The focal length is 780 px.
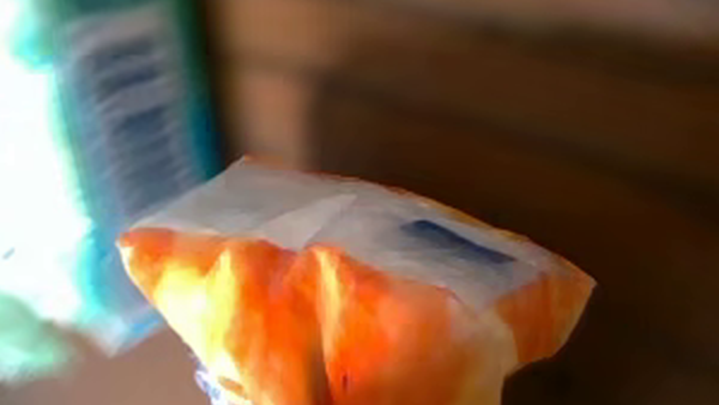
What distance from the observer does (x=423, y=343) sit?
0.07m

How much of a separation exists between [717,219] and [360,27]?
0.05 m

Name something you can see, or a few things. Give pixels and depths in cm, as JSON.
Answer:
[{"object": "orange packet", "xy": [348, 346], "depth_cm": 7.3}]

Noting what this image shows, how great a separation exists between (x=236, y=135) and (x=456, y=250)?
0.05 metres

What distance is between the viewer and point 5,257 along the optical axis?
0.13m

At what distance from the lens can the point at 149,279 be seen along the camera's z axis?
3.74 inches

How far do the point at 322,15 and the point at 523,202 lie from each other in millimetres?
37

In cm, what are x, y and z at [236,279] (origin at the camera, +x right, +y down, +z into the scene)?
(-1.3, 0.8, 8.3)

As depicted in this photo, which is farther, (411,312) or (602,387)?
(602,387)

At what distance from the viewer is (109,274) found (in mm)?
116

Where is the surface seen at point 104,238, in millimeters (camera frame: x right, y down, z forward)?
(-37, 5, 114)

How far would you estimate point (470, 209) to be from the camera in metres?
0.10

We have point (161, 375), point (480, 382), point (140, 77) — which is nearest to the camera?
point (480, 382)

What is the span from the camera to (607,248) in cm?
8.6

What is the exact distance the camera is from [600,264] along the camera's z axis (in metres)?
0.09

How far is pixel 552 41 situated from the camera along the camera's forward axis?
82 millimetres

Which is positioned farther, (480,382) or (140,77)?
(140,77)
